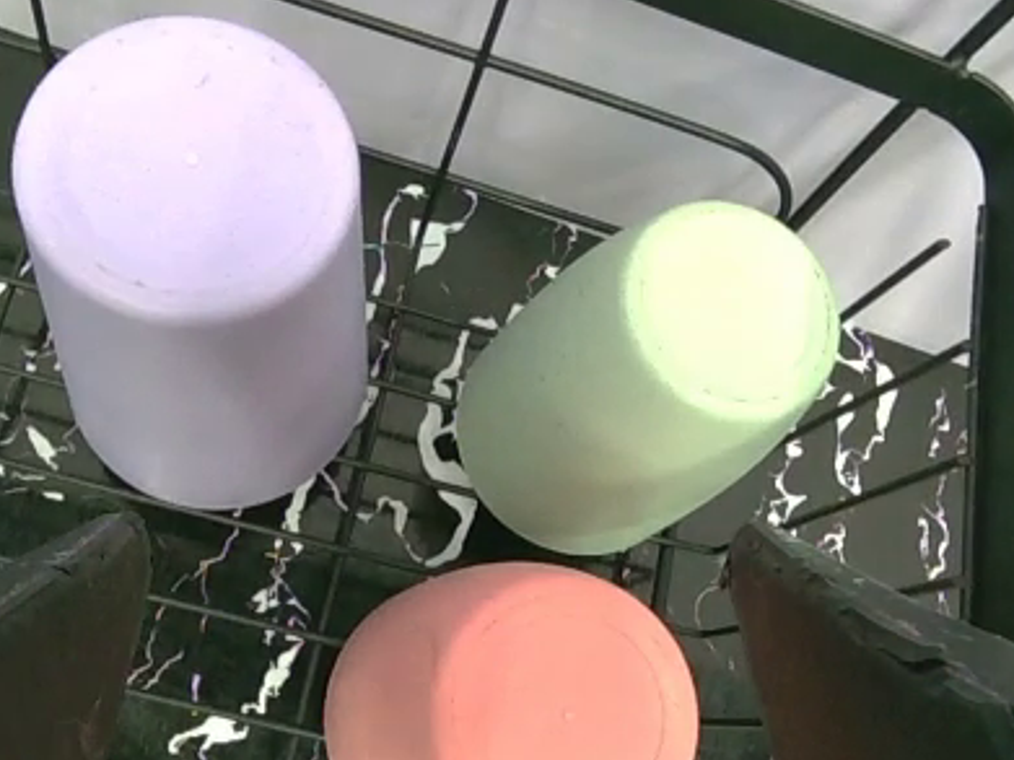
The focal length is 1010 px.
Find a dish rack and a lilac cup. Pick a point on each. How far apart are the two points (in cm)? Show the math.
Dish rack: pixel (989, 582), depth: about 19.2 cm
Lilac cup: pixel (182, 151), depth: about 17.8 cm
Offset across the image: about 16.9 cm
Depth offset = 19.2 - 17.8 = 1.4 cm
Distance = sqrt(offset across the image^2 + depth offset^2) = sqrt(16.9^2 + 1.4^2) = 17.0 cm
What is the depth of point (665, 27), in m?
0.258
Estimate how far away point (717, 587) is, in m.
0.122
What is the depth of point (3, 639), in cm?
9.1
